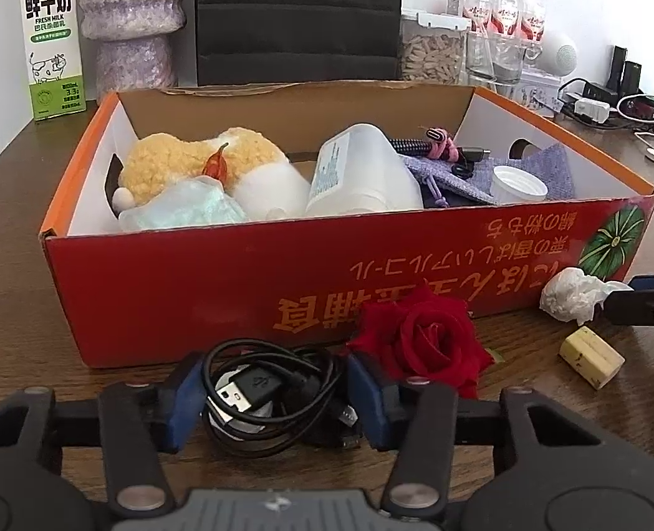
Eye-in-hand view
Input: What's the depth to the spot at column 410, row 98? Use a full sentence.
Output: From the look of it, the spot at column 410, row 98 is 15.8 in from the camera.
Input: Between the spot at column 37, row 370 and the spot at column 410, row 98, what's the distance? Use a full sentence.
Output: distance from the spot at column 37, row 370 to the spot at column 410, row 98 is roughly 14.3 in
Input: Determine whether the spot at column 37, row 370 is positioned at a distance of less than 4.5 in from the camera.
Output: no
